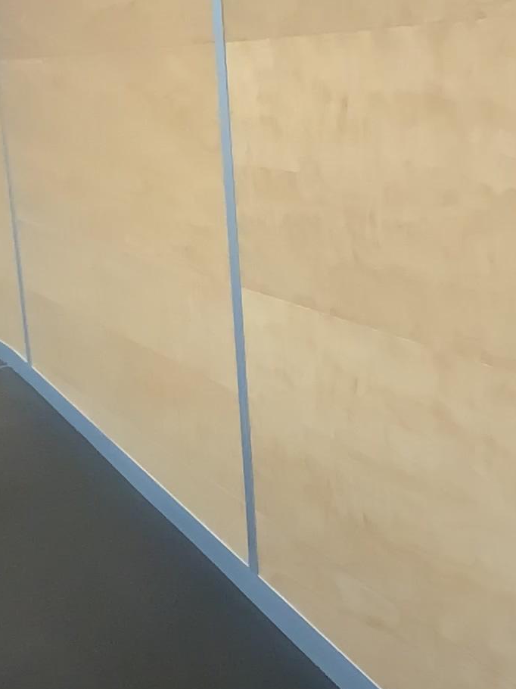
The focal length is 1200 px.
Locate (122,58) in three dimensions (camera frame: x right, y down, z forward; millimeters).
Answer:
(-330, -695, 2907)

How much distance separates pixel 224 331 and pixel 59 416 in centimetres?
132

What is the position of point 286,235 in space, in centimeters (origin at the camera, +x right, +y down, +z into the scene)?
(5, -21, 233)

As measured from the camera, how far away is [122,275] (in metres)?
3.15

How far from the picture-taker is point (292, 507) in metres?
2.49

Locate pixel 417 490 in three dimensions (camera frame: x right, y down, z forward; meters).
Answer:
(0.27, 0.25, 2.06)

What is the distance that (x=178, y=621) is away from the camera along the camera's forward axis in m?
2.63

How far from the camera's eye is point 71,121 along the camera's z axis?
3.32 meters

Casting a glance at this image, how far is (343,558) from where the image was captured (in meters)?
2.33

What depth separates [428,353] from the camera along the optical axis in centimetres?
196

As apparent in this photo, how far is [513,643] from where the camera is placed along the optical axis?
6.18 feet

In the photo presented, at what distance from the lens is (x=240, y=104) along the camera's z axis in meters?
2.40

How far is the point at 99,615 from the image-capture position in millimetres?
2658
